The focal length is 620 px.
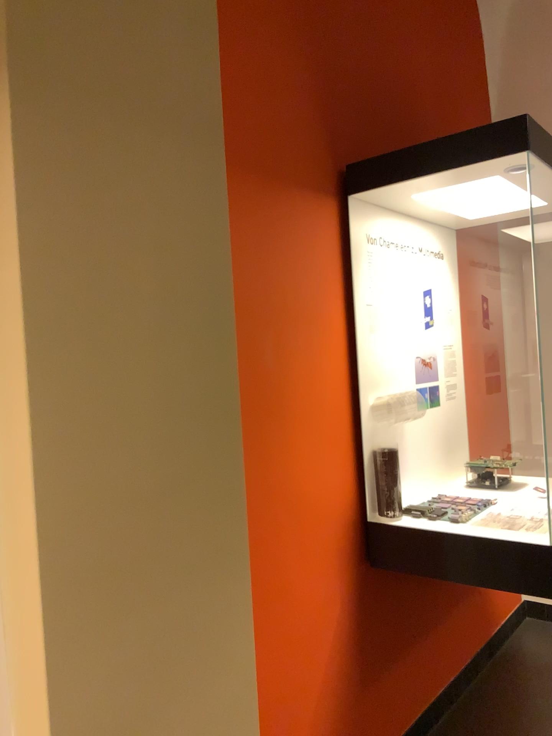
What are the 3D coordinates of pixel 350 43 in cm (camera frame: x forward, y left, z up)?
(217, -27, 111)

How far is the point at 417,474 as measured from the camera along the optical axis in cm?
237

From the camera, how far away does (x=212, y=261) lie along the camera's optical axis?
139cm

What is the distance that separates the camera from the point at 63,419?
3.53 ft

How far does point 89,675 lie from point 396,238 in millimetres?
1783

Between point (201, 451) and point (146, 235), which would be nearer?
point (146, 235)

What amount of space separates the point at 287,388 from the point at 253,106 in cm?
80

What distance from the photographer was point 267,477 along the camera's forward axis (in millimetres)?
1711

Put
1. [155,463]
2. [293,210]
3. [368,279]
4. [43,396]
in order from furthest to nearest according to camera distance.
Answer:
[368,279] → [293,210] → [155,463] → [43,396]

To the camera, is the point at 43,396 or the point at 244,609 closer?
the point at 43,396

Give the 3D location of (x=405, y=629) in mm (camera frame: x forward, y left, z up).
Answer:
(2277, -483, -997)

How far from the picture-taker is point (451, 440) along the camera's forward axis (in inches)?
104

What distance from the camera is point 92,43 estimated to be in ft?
3.81

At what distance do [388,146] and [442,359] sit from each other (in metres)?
0.89

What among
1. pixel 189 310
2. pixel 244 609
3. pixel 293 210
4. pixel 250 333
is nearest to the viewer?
pixel 189 310

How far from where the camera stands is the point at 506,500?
212 cm

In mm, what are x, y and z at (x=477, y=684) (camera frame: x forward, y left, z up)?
(2602, -855, -1370)

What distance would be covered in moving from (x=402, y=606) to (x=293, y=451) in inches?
35.3

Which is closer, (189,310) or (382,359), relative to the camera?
(189,310)

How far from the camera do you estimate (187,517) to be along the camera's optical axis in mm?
1303

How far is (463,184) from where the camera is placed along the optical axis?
6.57ft

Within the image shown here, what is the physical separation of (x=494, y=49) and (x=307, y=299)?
2225 mm

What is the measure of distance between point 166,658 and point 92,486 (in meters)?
0.41
